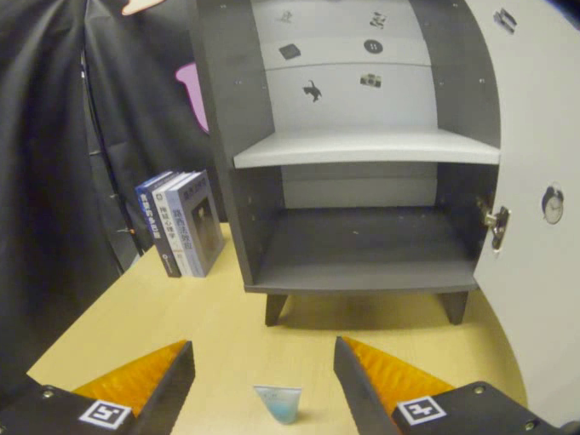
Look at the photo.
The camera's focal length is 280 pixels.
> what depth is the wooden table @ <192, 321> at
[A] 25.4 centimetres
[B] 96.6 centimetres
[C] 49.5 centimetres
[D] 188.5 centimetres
[C] 49.5 centimetres
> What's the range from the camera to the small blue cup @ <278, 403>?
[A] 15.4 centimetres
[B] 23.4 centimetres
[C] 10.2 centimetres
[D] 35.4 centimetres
[B] 23.4 centimetres
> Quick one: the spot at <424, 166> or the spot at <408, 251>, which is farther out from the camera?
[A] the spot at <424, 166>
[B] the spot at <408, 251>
[A] the spot at <424, 166>
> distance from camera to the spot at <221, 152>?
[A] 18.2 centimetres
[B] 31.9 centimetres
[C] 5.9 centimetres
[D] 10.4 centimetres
[B] 31.9 centimetres
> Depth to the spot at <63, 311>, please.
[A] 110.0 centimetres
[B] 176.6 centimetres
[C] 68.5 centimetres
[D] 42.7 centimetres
[C] 68.5 centimetres
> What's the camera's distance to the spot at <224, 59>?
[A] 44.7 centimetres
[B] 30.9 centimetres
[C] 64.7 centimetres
[B] 30.9 centimetres
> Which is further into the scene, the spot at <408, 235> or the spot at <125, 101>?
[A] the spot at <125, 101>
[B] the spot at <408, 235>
[A] the spot at <125, 101>
